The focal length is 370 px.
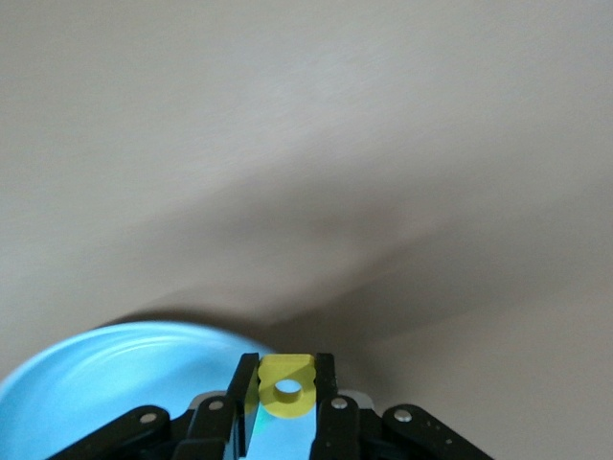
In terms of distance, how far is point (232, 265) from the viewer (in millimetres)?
189

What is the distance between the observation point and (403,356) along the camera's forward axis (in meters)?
0.20

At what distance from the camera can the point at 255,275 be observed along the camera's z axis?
190mm

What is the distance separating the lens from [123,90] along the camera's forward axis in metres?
0.17

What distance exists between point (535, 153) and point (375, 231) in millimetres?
85

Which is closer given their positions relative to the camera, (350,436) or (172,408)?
(350,436)

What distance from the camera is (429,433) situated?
0.10 m

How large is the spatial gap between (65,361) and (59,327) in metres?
0.02

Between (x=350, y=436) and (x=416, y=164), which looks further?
(x=416, y=164)

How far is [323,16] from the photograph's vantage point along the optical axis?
168 millimetres

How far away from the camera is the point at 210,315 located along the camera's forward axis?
194mm

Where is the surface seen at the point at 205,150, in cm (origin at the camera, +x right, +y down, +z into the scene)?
(-5.0, -4.0, 17.9)

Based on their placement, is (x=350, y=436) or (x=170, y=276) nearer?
(x=350, y=436)

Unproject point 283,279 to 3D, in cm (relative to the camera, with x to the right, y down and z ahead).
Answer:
(-1.3, 2.3, 19.0)

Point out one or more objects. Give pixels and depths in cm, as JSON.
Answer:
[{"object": "blue plate", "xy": [115, 374], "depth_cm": 19.2}]

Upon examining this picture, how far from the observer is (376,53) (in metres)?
0.17

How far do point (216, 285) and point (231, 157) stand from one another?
0.07m

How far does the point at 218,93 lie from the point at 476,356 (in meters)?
0.19
